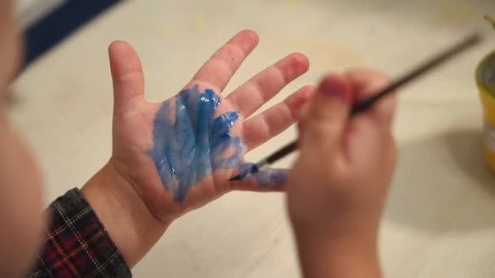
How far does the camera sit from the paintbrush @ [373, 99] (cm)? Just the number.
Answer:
47.0
